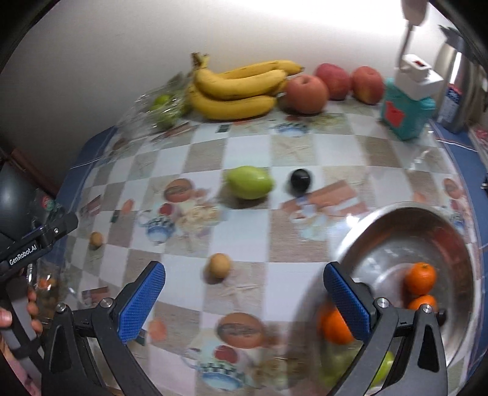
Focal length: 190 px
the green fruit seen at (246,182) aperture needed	4.8 cm
